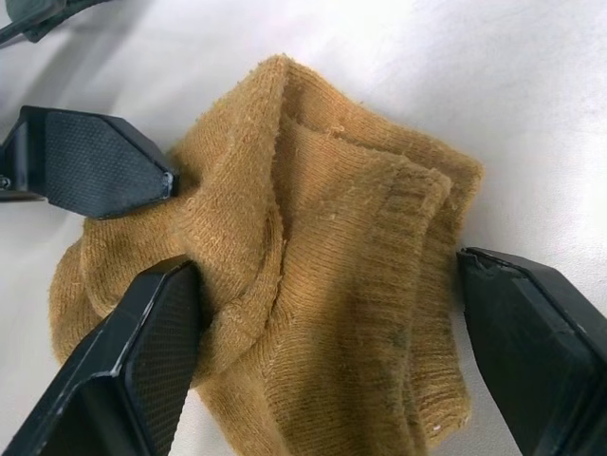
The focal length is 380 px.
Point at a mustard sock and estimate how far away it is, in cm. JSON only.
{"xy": [313, 276], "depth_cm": 8.5}
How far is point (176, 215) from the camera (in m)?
0.10
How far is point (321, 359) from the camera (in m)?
0.08
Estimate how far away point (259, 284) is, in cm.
8.8
